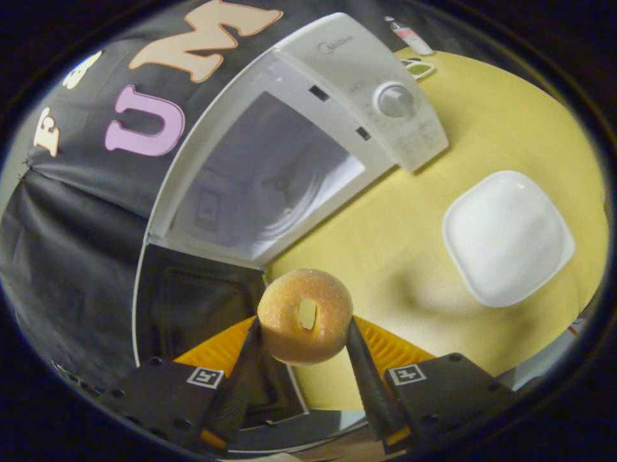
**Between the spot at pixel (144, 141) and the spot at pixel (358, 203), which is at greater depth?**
spot at pixel (144, 141)

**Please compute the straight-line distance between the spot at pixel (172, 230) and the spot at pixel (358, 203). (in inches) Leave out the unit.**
13

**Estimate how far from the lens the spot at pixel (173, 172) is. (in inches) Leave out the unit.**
8

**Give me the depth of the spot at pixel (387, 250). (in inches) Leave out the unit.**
11

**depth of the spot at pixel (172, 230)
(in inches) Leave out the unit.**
12

